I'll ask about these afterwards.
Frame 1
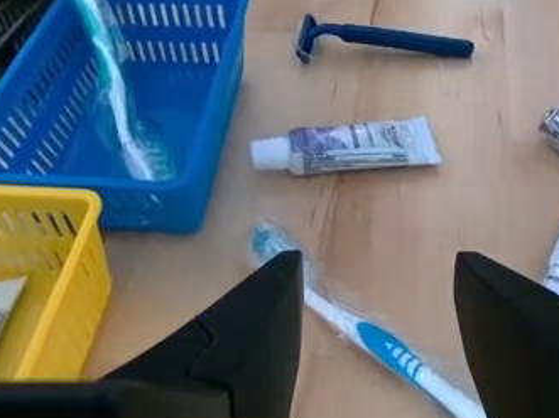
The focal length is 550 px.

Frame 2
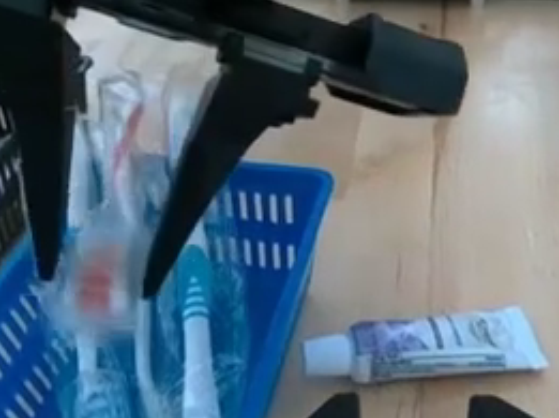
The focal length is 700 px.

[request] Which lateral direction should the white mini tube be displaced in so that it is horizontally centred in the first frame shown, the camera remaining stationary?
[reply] left
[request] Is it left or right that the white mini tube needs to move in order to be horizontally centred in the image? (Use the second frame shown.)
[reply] left
